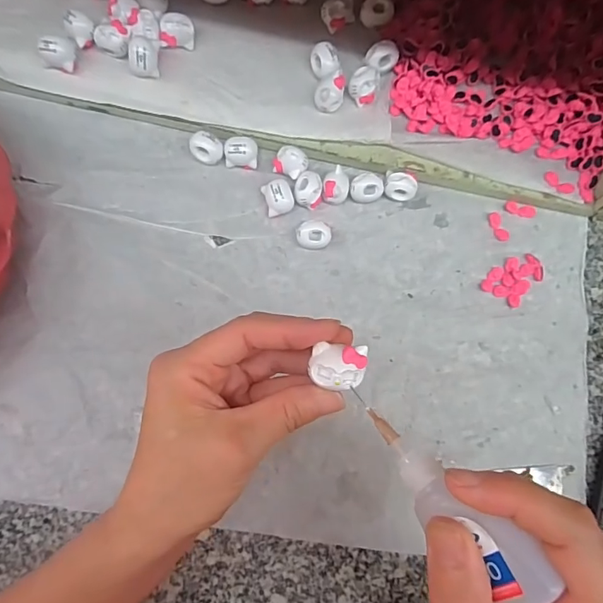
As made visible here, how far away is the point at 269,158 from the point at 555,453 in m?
0.316

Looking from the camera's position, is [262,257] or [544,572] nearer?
[544,572]

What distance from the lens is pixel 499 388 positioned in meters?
0.350

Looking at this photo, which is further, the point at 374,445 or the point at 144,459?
the point at 374,445

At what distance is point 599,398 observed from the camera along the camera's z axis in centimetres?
35.6

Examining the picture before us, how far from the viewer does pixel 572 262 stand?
0.381m

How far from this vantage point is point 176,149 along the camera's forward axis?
1.222 ft

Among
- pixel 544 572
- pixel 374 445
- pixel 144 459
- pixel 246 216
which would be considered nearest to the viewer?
pixel 544 572

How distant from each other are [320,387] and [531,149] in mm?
285

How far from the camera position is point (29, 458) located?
0.307m

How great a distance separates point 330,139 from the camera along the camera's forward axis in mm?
368

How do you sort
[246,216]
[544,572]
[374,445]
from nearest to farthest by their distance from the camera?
[544,572] → [374,445] → [246,216]

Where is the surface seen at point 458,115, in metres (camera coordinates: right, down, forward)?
(0.121, -0.144, 0.375)

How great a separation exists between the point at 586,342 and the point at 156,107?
381 millimetres

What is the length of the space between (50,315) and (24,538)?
0.154m

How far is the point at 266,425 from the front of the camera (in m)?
0.197

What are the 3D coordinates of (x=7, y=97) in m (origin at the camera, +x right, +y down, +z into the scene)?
(-0.230, -0.157, 0.366)

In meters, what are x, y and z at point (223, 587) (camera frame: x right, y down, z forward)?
(-0.054, 0.195, 0.299)

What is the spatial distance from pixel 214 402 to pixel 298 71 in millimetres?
288

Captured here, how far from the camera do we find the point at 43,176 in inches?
13.84

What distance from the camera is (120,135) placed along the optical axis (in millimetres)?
369

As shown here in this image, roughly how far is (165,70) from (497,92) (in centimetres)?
26.3
